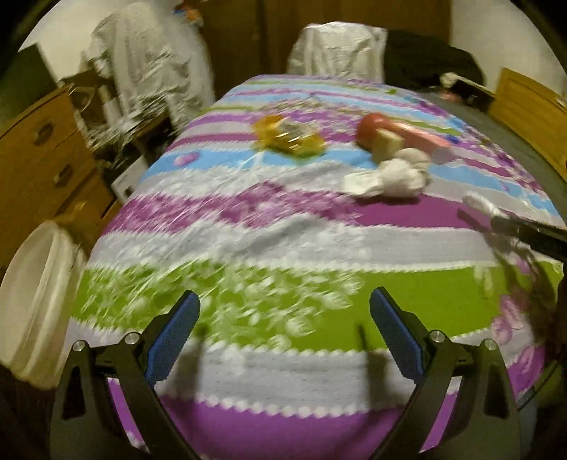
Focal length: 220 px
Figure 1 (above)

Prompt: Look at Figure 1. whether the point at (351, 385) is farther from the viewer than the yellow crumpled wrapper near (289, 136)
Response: no

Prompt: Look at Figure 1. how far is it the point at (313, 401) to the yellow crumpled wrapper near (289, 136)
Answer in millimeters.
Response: 296

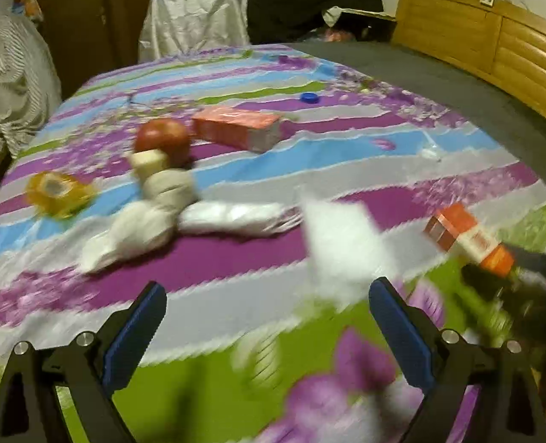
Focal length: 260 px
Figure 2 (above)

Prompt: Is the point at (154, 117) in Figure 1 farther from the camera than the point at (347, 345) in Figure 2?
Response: yes

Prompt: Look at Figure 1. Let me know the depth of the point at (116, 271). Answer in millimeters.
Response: 151

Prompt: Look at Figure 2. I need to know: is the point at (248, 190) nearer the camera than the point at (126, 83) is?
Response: yes

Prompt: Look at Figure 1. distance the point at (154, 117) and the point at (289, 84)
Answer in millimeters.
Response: 759

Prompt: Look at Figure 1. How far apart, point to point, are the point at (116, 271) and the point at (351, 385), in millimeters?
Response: 206

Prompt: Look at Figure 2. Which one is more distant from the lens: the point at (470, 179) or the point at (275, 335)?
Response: point at (470, 179)

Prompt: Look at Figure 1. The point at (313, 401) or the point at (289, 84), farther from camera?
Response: point at (289, 84)

